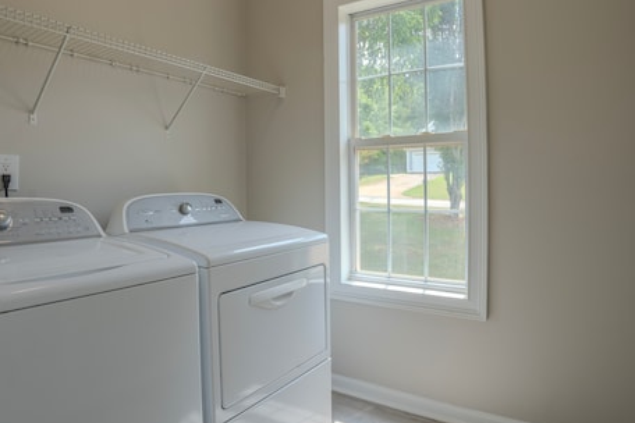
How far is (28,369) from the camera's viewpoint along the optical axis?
88 centimetres

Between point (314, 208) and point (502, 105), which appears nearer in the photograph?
point (502, 105)

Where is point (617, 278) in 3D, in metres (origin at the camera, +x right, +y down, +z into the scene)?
(1.21, 0.27, 1.57)

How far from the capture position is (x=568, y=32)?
157 centimetres

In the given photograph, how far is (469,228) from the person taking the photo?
6.06ft

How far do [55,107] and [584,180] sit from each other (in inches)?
87.0

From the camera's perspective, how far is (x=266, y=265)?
148 cm

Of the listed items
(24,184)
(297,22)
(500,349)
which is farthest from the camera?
(297,22)

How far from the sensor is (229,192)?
2.42m

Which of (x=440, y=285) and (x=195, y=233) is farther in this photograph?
(x=440, y=285)

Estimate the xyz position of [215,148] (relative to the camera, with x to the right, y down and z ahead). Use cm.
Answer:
(-61, -38, 231)

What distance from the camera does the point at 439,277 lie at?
2040 millimetres

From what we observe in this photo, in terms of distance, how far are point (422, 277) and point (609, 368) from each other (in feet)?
2.74

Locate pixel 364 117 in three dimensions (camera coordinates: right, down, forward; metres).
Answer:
(0.27, -0.55, 2.21)

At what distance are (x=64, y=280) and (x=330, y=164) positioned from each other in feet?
4.84

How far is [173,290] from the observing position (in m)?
1.17

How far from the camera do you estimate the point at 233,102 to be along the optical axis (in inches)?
94.9

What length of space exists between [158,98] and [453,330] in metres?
1.88

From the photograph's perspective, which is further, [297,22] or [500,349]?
[297,22]

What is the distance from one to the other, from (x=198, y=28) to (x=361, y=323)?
1.89m

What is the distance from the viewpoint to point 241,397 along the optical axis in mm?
1408

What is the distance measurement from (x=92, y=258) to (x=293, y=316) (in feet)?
2.56

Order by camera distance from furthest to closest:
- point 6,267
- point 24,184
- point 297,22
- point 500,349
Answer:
1. point 297,22
2. point 500,349
3. point 24,184
4. point 6,267
